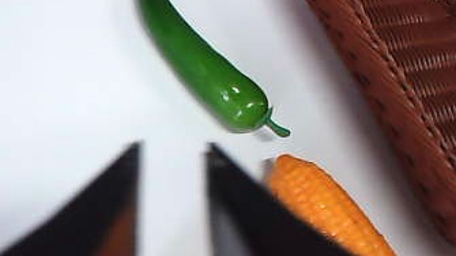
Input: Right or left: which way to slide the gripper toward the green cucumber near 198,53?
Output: Right.
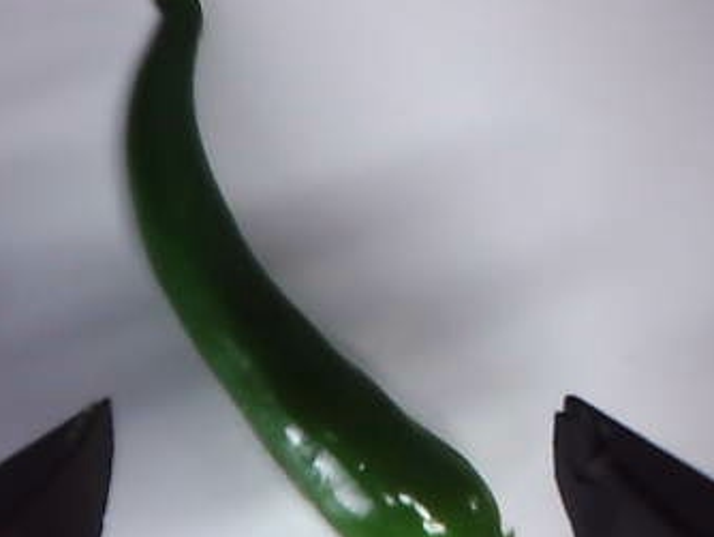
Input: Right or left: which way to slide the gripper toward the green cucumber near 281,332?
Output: Left.
